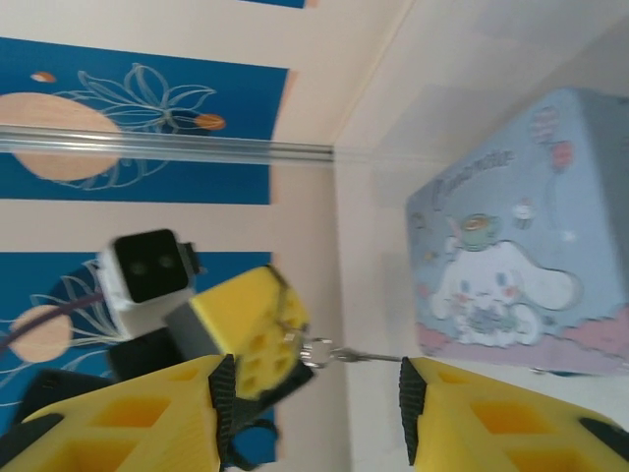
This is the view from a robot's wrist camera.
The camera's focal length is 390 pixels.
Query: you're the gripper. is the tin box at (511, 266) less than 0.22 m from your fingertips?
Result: yes
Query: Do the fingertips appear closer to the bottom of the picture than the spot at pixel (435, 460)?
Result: no
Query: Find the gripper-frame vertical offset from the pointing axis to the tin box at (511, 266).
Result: down: 0.035 m
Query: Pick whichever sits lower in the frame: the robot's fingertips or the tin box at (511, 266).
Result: the robot's fingertips
